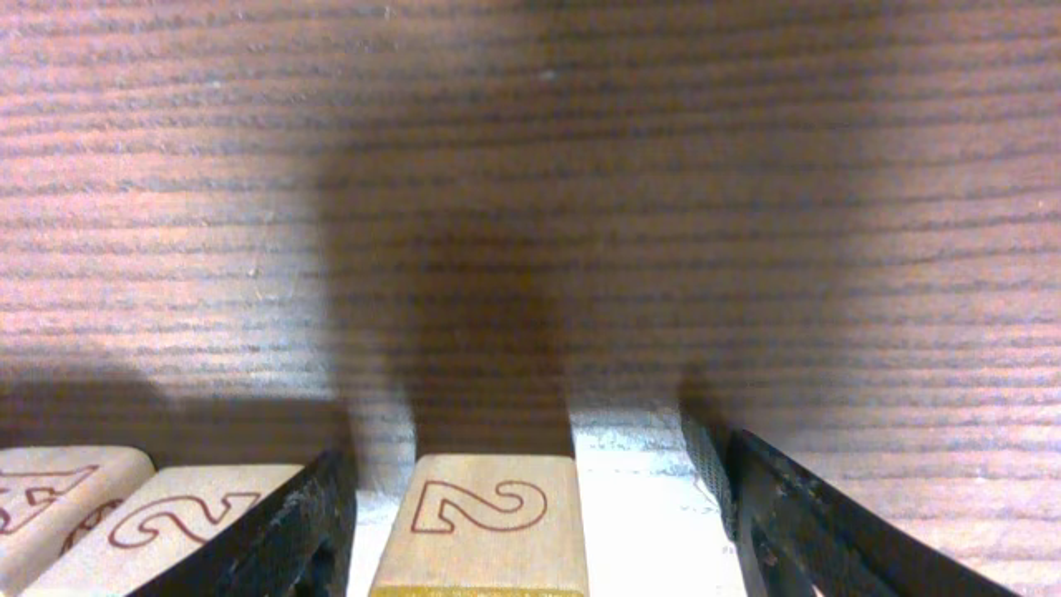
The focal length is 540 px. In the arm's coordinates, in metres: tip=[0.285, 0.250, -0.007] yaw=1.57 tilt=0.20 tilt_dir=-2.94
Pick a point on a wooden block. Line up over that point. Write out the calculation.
Wooden block: at (488, 539)
Spot straight below the gripper: (524, 493)
Offset right in the image ≈ -0.004 m
Offset up in the image ≈ 0.005 m (as if seen from straight overhead; perspective puts the point's pixel below the landing spot)
Image right, in the arm's axes = (cos(yaw), sin(yaw)) = (cos(1.57), sin(1.57)) = (0.001, 1.000)
Image up, in the arm's axes = (-sin(yaw), cos(yaw)) = (-1.000, 0.001)
Move = offset right × image right + offset up × image up = -0.004 × (0.001, 1.000) + 0.005 × (-1.000, 0.001) = (-0.005, -0.004) m
New position = tip + move = (0.285, 0.250) + (-0.005, -0.004) = (0.280, 0.246) m
Length of the move = √((-0.005)² + (-0.004)²) = 0.006 m
Lined up already (within 0.02 m)? 0.006 < 0.02, so yes
